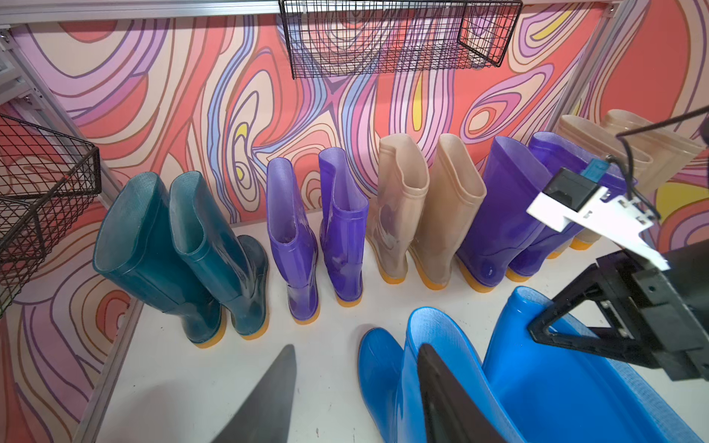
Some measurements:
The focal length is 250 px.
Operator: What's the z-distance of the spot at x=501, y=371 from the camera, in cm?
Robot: 27.9 cm
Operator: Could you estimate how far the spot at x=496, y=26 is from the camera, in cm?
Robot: 56.5 cm
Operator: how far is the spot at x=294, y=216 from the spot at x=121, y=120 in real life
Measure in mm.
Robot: 468 mm
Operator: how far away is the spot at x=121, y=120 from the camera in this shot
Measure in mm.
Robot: 502 mm
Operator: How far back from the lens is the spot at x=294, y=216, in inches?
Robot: 12.5 in
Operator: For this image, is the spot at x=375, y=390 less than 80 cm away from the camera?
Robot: Yes
